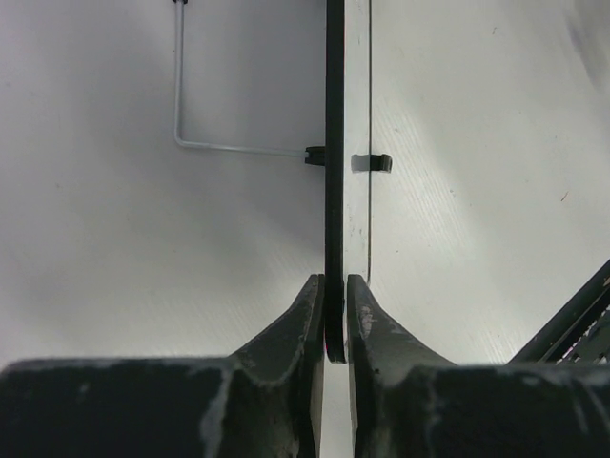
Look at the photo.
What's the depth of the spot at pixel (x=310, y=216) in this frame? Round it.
About 33 cm.
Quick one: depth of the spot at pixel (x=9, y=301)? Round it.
Maybe 26 cm.
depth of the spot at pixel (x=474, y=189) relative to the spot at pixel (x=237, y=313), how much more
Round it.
Looks like 8 cm.
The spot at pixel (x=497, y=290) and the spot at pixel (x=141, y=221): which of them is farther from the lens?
The spot at pixel (x=497, y=290) sits farther back.
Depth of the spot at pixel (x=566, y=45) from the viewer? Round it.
44 cm or so.
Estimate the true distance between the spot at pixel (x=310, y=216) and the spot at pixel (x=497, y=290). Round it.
approx 22 cm
